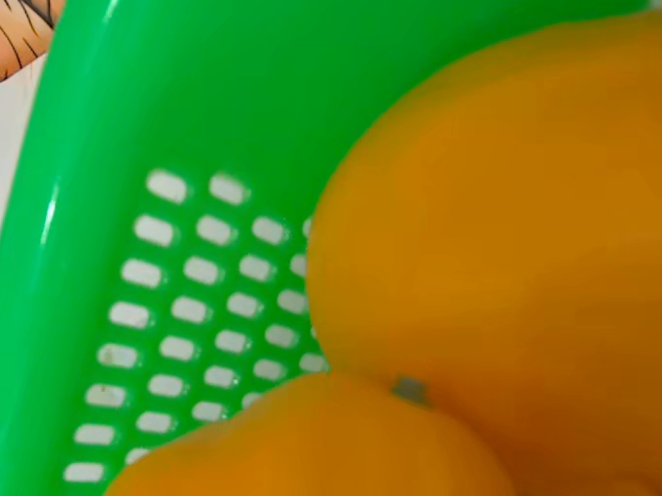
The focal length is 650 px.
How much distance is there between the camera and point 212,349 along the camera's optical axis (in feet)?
0.44

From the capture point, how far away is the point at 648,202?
0.09m

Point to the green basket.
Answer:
(188, 51)

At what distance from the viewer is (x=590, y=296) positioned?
91 millimetres

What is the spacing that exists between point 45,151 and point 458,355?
78 mm

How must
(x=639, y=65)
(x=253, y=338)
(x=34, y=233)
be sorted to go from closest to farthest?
(x=639, y=65) < (x=34, y=233) < (x=253, y=338)

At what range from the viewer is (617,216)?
8.9 cm

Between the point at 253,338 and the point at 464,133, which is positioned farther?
the point at 253,338

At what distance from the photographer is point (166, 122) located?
0.12 meters

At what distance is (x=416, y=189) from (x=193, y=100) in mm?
42

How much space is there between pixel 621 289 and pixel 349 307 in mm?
42

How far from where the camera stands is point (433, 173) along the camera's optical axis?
103 millimetres

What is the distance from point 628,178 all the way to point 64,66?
0.09 meters

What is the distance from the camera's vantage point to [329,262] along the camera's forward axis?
0.12 m

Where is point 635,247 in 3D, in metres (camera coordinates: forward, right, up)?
(0.088, 0.037, -0.001)

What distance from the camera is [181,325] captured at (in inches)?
5.07

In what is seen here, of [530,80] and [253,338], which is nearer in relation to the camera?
[530,80]

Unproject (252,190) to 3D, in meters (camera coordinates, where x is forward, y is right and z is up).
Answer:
(0.131, -0.016, 0.009)
